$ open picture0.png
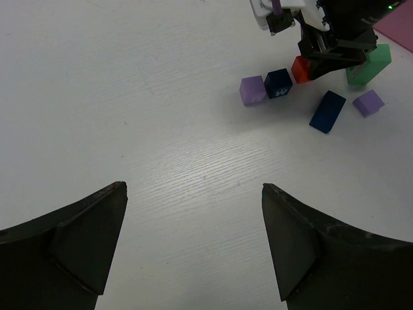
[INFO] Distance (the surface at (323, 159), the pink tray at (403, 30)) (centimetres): 25
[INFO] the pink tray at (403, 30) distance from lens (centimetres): 41
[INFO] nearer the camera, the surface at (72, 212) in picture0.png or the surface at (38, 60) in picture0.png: surface at (72, 212) in picture0.png
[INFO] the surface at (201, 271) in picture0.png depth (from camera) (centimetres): 34
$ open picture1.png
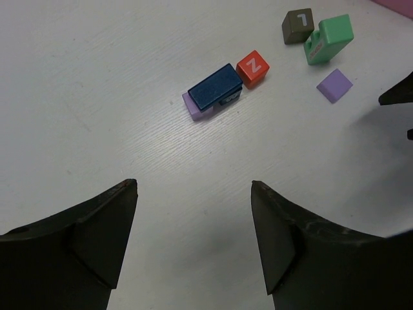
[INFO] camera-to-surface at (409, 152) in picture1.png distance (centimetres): 32
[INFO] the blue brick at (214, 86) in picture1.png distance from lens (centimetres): 29
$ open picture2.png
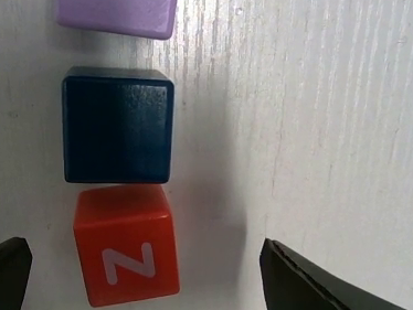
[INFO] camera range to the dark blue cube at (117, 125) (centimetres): 12
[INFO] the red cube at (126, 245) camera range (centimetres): 13
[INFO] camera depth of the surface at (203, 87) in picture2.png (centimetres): 15
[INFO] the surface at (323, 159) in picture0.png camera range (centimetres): 38
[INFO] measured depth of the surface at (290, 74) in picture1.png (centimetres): 34
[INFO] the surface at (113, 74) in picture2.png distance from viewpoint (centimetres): 12
